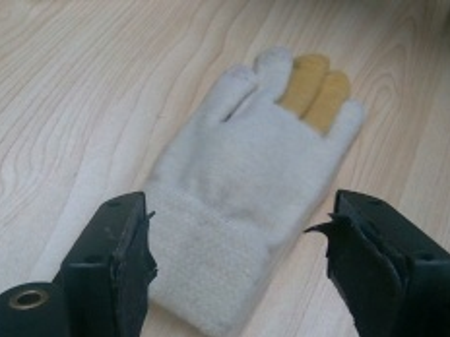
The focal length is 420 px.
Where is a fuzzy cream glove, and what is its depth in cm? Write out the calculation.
Pixel: (243, 173)
Edge pixels: (174, 138), (306, 221)
Apparent size = √((306 − 174)² + (221 − 138)²) = 156 px
Actual size ≈ 8.8 cm
Depth = focal length × actual size ÷ apparent size = 420 × 8.8 ÷ 156 = 23.7 cm
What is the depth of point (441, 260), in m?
0.076
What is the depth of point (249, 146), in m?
0.245
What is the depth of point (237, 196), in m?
0.233
